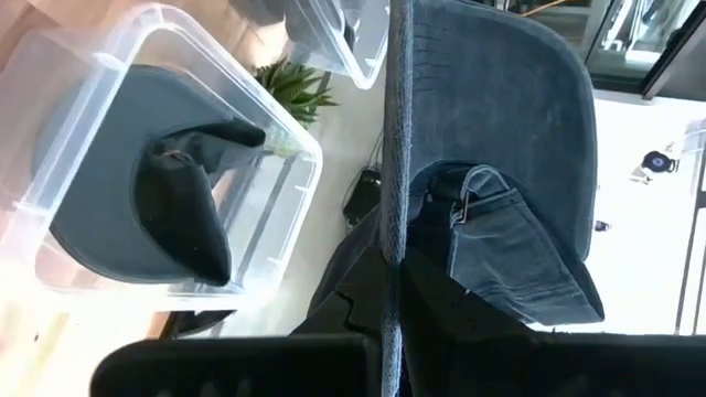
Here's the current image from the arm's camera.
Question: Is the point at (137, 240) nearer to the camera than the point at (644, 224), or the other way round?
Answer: The point at (137, 240)

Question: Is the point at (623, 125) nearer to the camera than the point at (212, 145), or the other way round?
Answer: The point at (212, 145)

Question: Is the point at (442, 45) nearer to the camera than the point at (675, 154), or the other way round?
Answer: The point at (442, 45)

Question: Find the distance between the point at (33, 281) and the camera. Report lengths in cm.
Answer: 17.6 cm

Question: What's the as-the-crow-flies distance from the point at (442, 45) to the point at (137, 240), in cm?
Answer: 26.1 cm

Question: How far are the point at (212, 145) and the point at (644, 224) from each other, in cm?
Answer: 517.0 cm

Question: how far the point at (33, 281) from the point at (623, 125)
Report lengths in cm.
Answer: 611.0 cm

